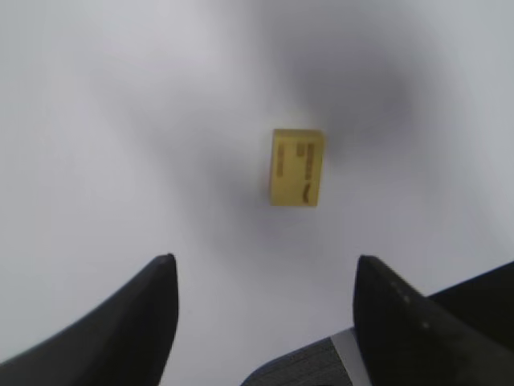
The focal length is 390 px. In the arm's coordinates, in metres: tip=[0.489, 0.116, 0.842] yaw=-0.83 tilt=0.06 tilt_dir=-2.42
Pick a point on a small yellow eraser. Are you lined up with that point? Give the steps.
Small yellow eraser: at (299, 149)
Going straight down, the gripper lands at: (263, 186)
Offset right in the picture ≈ 0.015 m
Offset up in the picture ≈ 0.023 m
Picture right, in the arm's axes = (cos(yaw), sin(yaw)) = (cos(-0.83), sin(-0.83)) = (0.675, -0.738)
Picture up, in the arm's axes = (-sin(yaw), cos(yaw)) = (0.738, 0.675)
Move = offset right × picture right + offset up × picture up = 0.015 × (0.675, -0.738) + 0.023 × (0.738, 0.675) = (0.027, 0.004) m
Goal = tip + move = (0.489, 0.116) + (0.027, 0.004) = (0.516, 0.120) m
Distance to move = √(0.027² + 0.004²) = 0.027 m
Lined up (within 0.02 m)? 0.027 ≥ 0.02, so no
